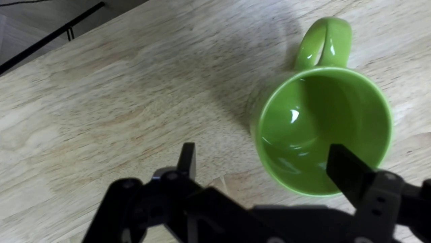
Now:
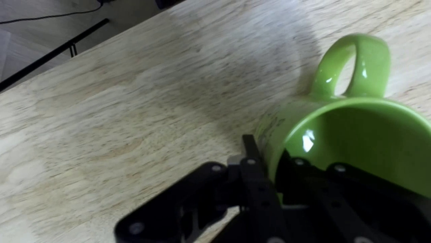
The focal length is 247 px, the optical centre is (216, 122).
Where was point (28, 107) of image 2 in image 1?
[43, 80]
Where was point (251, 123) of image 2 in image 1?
[237, 92]
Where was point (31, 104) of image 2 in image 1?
[45, 77]
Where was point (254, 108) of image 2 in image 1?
[240, 80]
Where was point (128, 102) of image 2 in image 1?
[131, 74]
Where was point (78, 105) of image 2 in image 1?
[87, 77]
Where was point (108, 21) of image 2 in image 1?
[104, 4]
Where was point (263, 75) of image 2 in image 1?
[247, 50]
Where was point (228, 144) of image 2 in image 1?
[217, 110]
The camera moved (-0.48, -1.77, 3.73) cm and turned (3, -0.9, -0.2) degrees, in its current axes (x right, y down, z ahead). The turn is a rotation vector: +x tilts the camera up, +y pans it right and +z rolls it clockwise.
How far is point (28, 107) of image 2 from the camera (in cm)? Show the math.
Same point in image 1: (43, 80)
Lens distortion: small
Corrected for the turn = (43, 80) rotated by (-3, 0.9, 0.2) degrees = (50, 93)
Shift in x = 50 − 28 = 22 px
Pixels from centre = 50 − 216 = -166 px
Depth = (focal length × move right − pixels from centre × move ahead) ÷ shift = (247 × (-0.48) − (-166) × 3.73) ÷ 22 = (-118.56 − (-619.18)) ÷ 22 = 500.62 ÷ 22 = 22.8 cm
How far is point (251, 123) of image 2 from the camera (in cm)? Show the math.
Same point in image 1: (237, 92)
Lens distortion: small
Corrected for the turn = (237, 92) rotated by (-3, 0.9, 0.2) degrees = (241, 105)
Shift in y = 105 − 123 = -18 px
Pixels from centre = 105 − 122 = -17 px
Depth = (focal length × move down − pixels from centre × move ahead) ÷ shift = (247 × (-1.77) − (-17) × 3.73) ÷ (-18) = (-437.19 − (-63.41)) ÷ (-18) = -373.78 ÷ (-18) = 20.8 cm
